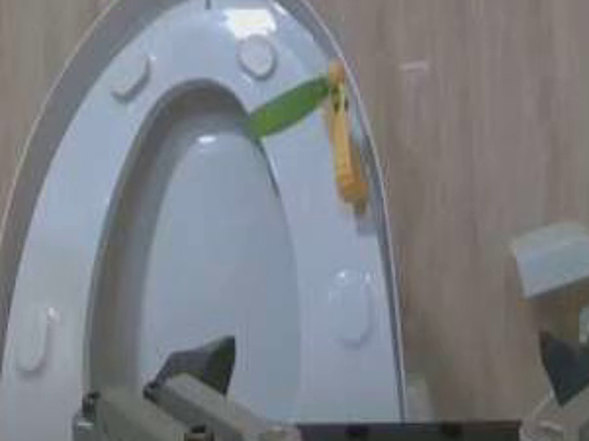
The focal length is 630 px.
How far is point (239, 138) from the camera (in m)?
0.65
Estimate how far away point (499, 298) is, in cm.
89.6
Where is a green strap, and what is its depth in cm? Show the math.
Pixel: (296, 102)
Edges: (251, 129), (327, 87)
Apparent size = sqrt((327 - 251)^2 + (129 - 87)^2) = 87 px
True size: about 8.1 cm
Distance from the camera = focal length * true size / apparent size = 630 * 8.1 / 87 = 58.7 cm
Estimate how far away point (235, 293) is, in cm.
63.0
